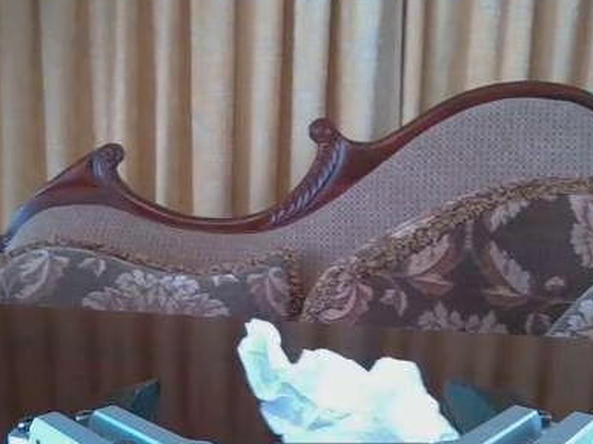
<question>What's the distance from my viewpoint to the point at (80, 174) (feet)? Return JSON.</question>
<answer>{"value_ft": 5.1}</answer>
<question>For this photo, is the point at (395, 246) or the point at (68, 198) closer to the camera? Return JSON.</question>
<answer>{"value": "point at (395, 246)"}</answer>
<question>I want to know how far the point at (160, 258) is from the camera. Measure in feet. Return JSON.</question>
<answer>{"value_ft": 4.8}</answer>
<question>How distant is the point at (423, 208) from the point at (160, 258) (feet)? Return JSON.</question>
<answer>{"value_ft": 2.1}</answer>
